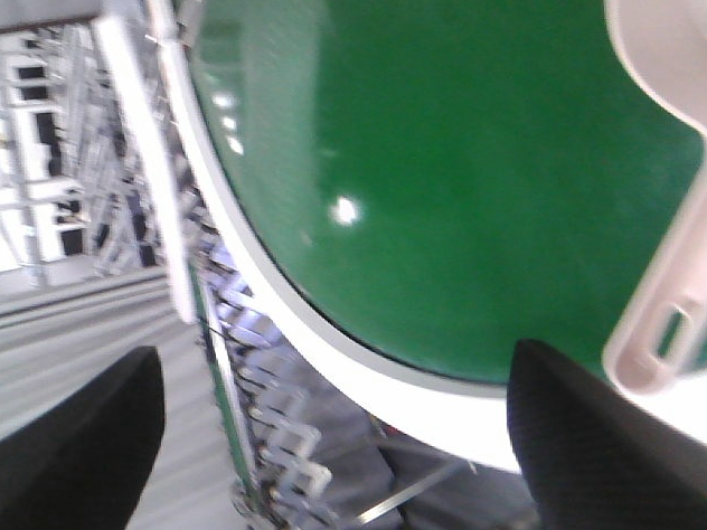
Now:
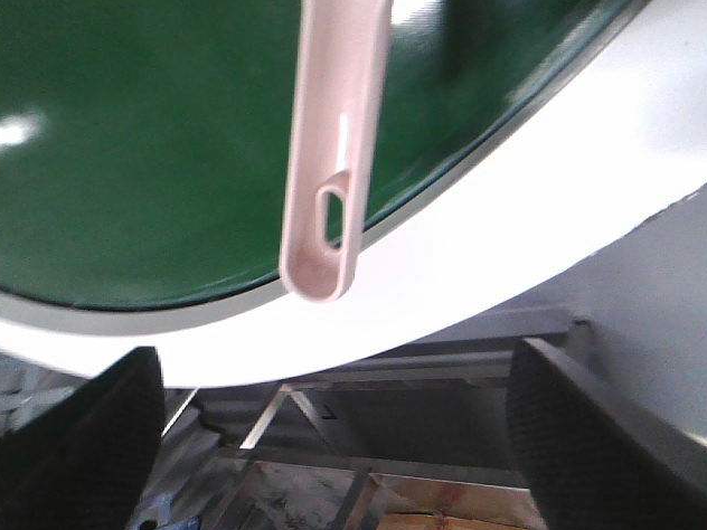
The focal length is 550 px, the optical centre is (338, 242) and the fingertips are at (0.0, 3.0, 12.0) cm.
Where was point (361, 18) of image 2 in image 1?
out of view
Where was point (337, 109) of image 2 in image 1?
[704, 255]
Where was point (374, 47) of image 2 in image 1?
out of view
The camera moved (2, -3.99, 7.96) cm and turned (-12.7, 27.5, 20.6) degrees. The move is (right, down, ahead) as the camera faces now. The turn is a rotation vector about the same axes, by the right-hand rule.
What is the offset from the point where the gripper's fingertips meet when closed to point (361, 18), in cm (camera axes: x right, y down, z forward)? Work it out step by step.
Match in image 1: out of view, so can't triangulate
Estimated depth: about 18.8 cm
Right of the camera = (x - centre x) * depth / focal length = (361 - 338) * 18.8 / 550 = 0.8 cm
Down from the camera = (y - centre y) * depth / focal length = (18 - 242) * 18.8 / 550 = -7.7 cm
From the fingertips = (right, down, depth) - fingertips = (0.8, -7.7, 18.8) - (0.0, 3.0, 12.0) = (0.8, -10.7, 6.8) cm
Is that point where the fingertips would close? no
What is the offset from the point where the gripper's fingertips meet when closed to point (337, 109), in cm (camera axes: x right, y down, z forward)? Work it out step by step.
Match in image 1: (704, 255)
Lens distortion: small
Corrected for the turn = (704, 255) rotated by (12.7, -27.5, -20.6) degrees = (372, 69)
Shift in y = 69 - 109 = -40 px
Pixels from centre = 69 - 242 = -173 px
Depth = (focal length * move down - pixels from centre * move ahead) / shift = (550 * (-3.99) - (-173) * 7.96) / (-40) = (-2194.5 - (-1377.08)) / (-40) = -817.42 / (-40) = 20.4 cm
Right of the camera = (x - centre x) * depth / focal length = (337 - 338) * 20.4 / 550 = 0.0 cm
Down from the camera = (y - centre y) * depth / focal length = (109 - 242) * 20.4 / 550 = -4.9 cm
From the fingertips = (right, down, depth) - fingertips = (0.0, -4.9, 20.4) - (0.0, 3.0, 12.0) = (0.0, -7.9, 8.4) cm
Is that point where the fingertips would close? no
